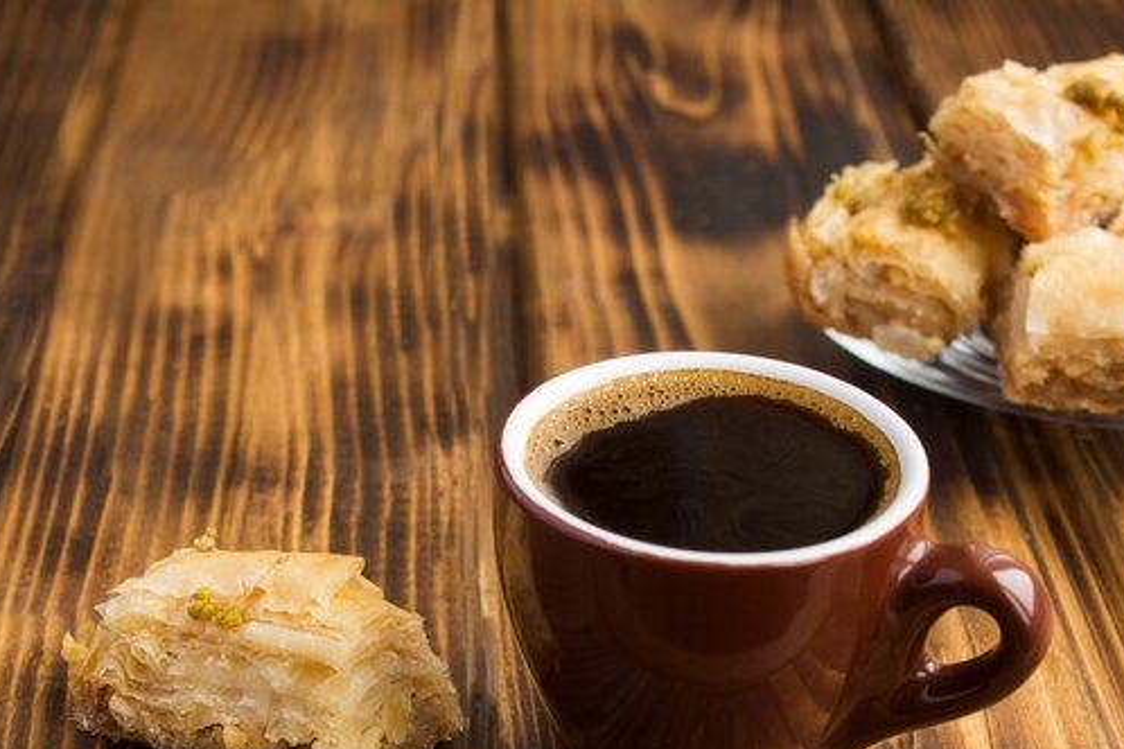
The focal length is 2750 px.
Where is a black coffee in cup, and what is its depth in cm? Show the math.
Pixel: (714, 461)
Opposite edges: (529, 447), (894, 474)
Apparent size = √((894 − 529)² + (474 − 447)²) = 366 px
Actual size ≈ 5.6 cm
Distance from the camera = focal length × actual size / apparent size = 2750 × 5.6 / 366 = 42.1 cm
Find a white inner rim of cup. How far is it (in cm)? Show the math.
Pixel: (718, 362)
Opposite edges: (506, 425), (926, 470)
Apparent size = √((926 − 506)² + (470 − 425)²) = 422 px
Actual size ≈ 6.4 cm
Distance from the camera = focal length × actual size / apparent size = 2750 × 6.4 / 422 = 41.7 cm
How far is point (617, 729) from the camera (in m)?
0.415
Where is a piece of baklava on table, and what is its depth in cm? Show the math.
Pixel: (267, 675)
Opposite edges: (64, 639), (461, 725)
Apparent size = √((461 − 64)² + (725 − 639)²) = 406 px
Actual size ≈ 6.4 cm
Distance from the camera = focal length × actual size / apparent size = 2750 × 6.4 / 406 = 43.3 cm
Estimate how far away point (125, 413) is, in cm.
54.5
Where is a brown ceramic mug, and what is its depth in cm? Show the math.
Pixel: (741, 632)
Opposite edges: (515, 632), (1048, 632)
Apparent size = 1048 − 515 = 533 px
Actual size ≈ 7.8 cm
Distance from the camera = focal length × actual size / apparent size = 2750 × 7.8 / 533 = 40.2 cm
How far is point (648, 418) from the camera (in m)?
0.428
